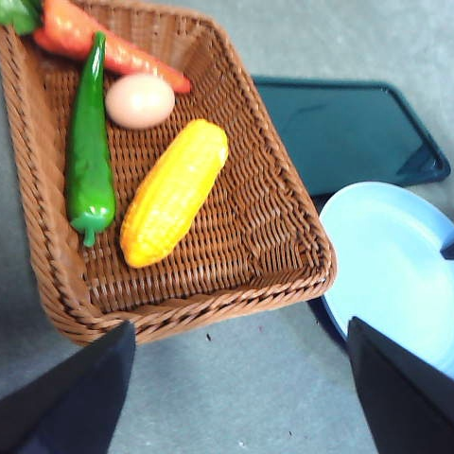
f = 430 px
Suppose the robot wants the green pepper located at <89, 152> dead centre in its view. Should it rotate the camera right or left?
Answer: left
Is less or more of the plate located at <406, 274> found on the photo's right half than on its left half?
Answer: more
Starting at the corn in the picture, which direction, right or left, leads horizontally to the green pepper located at <89, 152>?
Answer: left
